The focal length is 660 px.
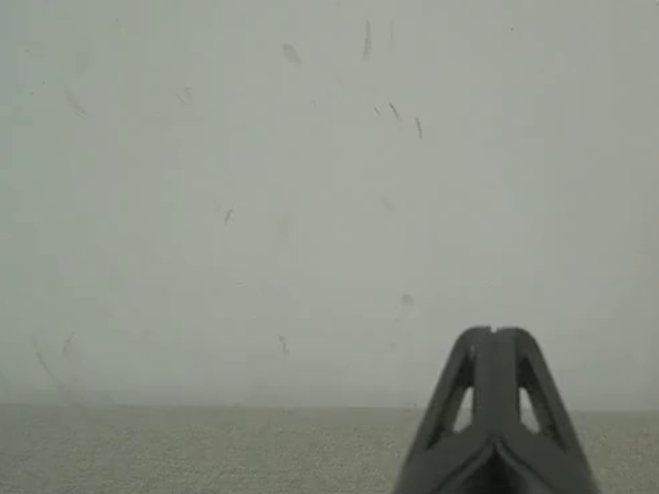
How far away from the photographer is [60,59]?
607 millimetres

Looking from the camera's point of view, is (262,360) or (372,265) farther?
(262,360)

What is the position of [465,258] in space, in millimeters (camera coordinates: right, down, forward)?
(115, 11, 560)

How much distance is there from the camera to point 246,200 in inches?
23.79

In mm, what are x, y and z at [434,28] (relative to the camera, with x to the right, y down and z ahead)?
(79, -168, 503)

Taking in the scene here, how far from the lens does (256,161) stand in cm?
58.8

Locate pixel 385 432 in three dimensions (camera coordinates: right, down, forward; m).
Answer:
(0.038, 0.130, 0.463)

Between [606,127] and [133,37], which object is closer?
[606,127]

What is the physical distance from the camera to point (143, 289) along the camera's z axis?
676 millimetres

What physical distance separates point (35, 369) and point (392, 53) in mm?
504

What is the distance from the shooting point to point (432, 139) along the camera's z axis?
533 millimetres

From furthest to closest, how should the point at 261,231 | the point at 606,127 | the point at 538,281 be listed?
the point at 261,231 → the point at 538,281 → the point at 606,127

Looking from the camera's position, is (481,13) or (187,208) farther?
(187,208)

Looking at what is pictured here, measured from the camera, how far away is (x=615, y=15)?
458 millimetres

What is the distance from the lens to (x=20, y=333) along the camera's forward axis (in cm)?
74.7

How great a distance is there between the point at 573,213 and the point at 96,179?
1.368 ft

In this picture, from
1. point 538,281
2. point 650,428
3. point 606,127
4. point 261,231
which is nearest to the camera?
point 650,428

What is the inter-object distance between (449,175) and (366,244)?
9.8cm

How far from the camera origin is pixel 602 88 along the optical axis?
0.477 metres

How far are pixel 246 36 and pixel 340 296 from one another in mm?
231

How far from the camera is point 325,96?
1.800 ft

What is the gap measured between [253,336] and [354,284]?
0.391 ft

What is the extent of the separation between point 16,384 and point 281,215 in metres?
0.378
